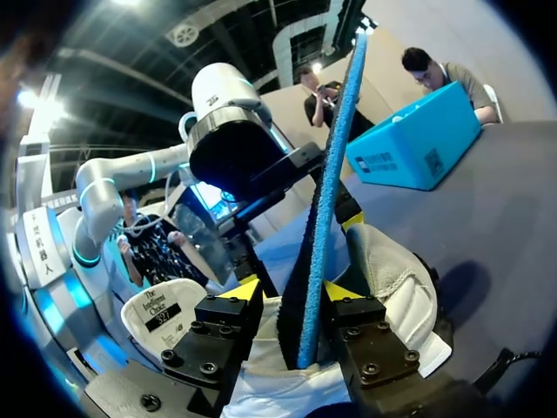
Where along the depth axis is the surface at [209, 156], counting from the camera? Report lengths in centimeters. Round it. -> 12 centimeters
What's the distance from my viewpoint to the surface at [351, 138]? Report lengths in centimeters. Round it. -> 160 centimeters
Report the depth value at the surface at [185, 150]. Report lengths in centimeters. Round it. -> 57 centimeters
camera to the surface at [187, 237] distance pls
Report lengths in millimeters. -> 2319 millimeters
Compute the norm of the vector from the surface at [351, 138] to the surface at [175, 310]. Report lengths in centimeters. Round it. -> 182 centimeters
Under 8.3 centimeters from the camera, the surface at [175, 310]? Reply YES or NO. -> NO
